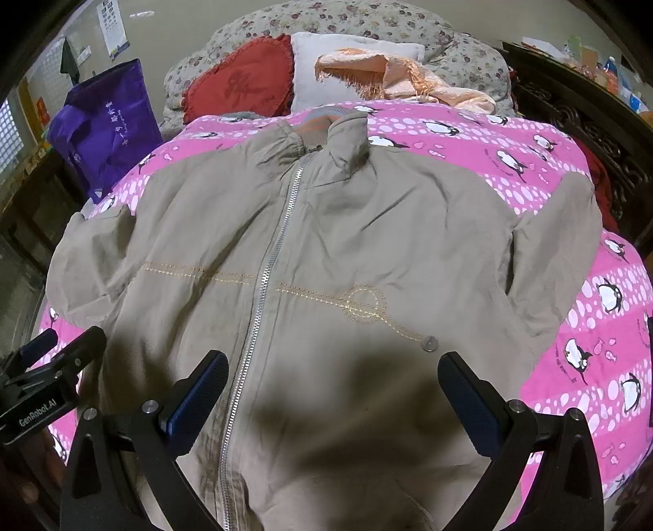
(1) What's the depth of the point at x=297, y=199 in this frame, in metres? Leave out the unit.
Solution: 0.226
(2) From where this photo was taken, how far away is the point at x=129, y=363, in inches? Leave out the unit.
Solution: 6.3
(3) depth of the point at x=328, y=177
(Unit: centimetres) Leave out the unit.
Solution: 21.5
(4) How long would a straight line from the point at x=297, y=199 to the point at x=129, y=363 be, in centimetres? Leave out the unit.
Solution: 21.9
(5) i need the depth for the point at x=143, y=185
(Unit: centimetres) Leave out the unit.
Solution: 27.7
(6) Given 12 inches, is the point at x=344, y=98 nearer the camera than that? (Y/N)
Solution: N
